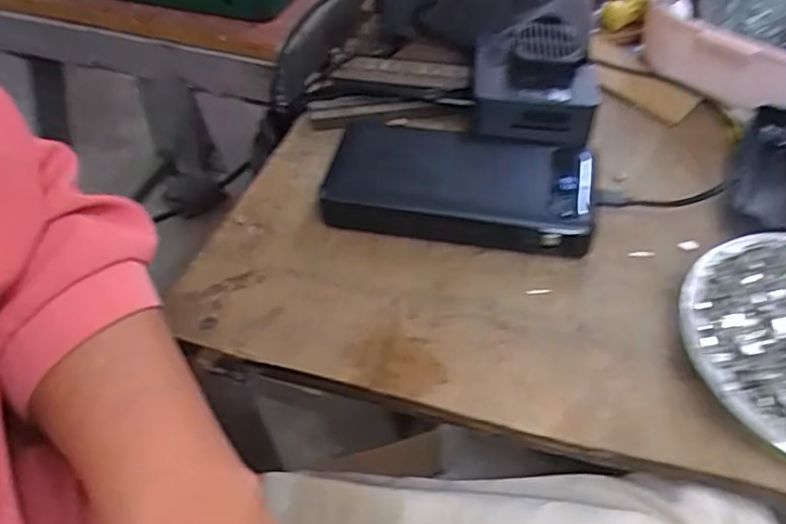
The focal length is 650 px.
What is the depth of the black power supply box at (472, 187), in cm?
37.6
